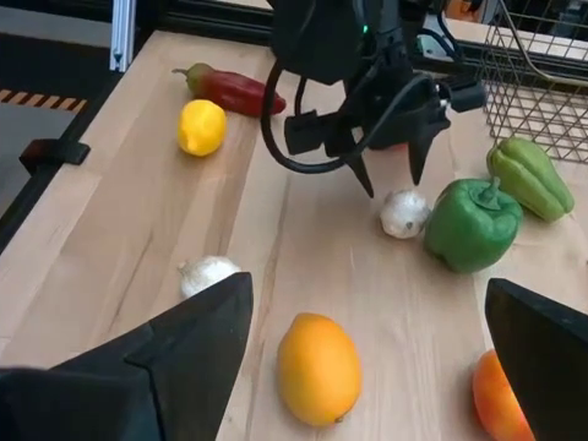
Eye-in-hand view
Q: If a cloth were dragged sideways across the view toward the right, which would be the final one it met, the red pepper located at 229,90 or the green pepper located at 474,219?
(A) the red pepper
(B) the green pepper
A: (B) the green pepper
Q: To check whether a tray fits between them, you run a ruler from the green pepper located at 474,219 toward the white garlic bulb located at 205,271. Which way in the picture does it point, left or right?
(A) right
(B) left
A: (B) left
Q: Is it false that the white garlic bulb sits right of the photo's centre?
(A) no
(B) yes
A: (B) yes
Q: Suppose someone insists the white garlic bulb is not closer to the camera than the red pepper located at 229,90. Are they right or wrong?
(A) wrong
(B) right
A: (A) wrong
